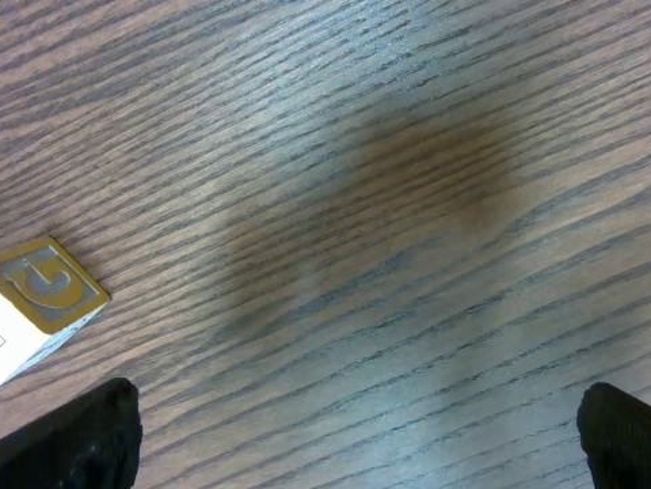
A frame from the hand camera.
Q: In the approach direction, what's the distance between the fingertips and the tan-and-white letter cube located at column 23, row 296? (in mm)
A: 43
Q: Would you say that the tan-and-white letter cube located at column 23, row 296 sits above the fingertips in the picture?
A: yes
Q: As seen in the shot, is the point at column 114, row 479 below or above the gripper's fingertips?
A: below
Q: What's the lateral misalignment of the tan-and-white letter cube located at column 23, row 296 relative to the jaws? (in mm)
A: 107 to the left
